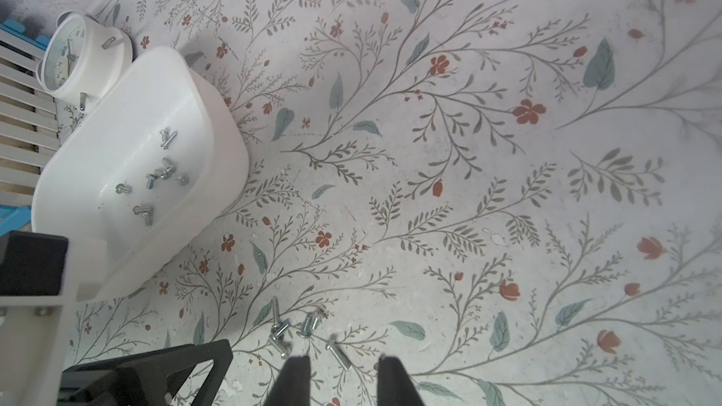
Looking down the gripper's axis, the fingertips are behind the box at (209, 137) by 7.7 inches.
The side of the gripper that the box at (209, 137) is on is the left.
